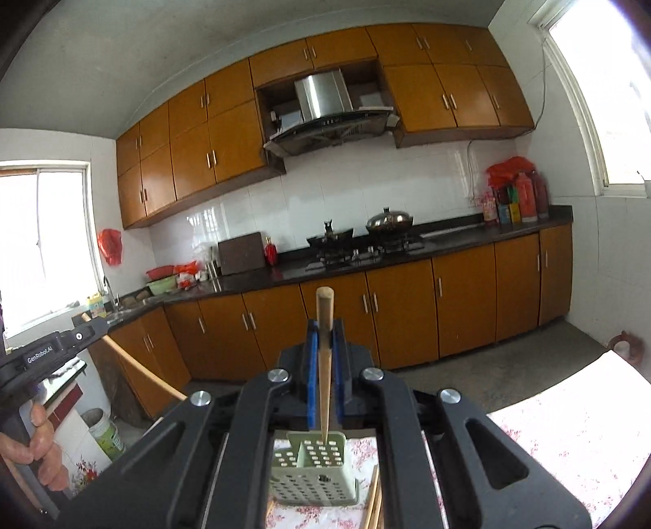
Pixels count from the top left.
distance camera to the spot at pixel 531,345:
1158 millimeters
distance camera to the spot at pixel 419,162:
1676 millimeters
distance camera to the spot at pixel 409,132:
1325 millimeters
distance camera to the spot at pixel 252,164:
1496 millimeters
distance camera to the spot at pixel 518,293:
1201 millimeters
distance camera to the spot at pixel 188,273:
1999 millimeters
